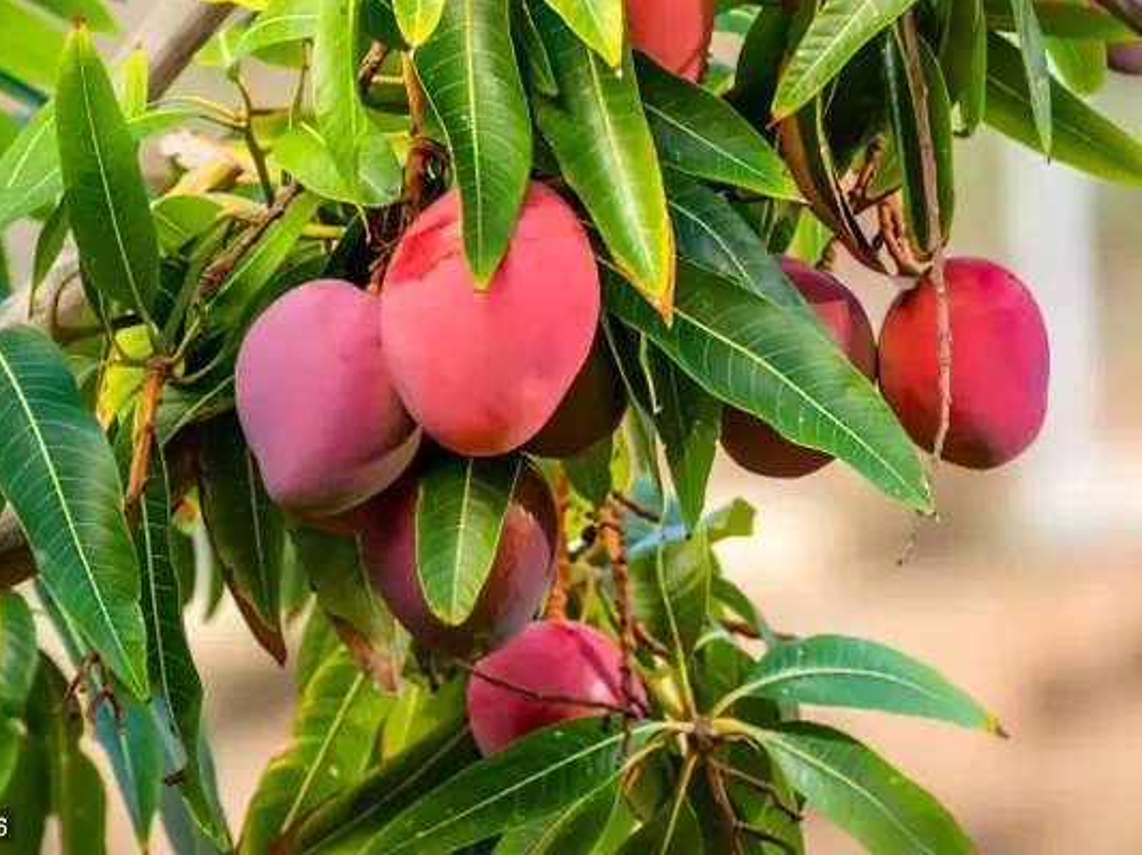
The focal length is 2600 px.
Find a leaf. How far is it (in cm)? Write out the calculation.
Position in the image: (172, 646)
Endpoints: (151, 453), (219, 847)
Size in the image = √((219 - 151)² + (847 - 453)²) = 400 px
True size ≈ 17.5 cm
Depth = focal length · true size / size in the image = 2600 · 17.5 / 400 = 113.8 cm
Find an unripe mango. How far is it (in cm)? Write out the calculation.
Position in the image: (489, 328)
Endpoints: (444, 444), (543, 185)
Size in the image = √((543 - 444)² + (444 - 185)²) = 277 px
True size ≈ 10.9 cm
Depth = focal length · true size / size in the image = 2600 · 10.9 / 277 = 102.3 cm
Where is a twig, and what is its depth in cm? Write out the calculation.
Position in the image: (937, 266)
Endpoints: (907, 13), (911, 558)
Size in the image = √((911 - 907)² + (558 - 13)²) = 545 px
True size ≈ 23.0 cm
Depth = focal length · true size / size in the image = 2600 · 23.0 / 545 = 109.7 cm
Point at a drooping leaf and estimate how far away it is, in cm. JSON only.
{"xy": [58, 489], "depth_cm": 105.9}
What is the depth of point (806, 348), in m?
1.050
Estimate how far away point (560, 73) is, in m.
1.060
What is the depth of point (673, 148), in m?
1.085
